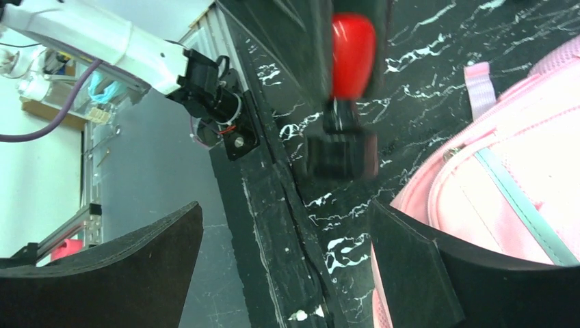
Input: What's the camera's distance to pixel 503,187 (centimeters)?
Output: Roughly 18.5 cm
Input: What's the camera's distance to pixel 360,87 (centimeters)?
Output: Roughly 14.5 cm
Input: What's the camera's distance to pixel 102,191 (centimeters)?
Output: Roughly 75.8 cm
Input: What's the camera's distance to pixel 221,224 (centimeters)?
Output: Roughly 51.8 cm
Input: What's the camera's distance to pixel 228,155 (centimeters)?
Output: Roughly 55.2 cm
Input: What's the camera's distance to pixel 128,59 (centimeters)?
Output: Roughly 39.0 cm
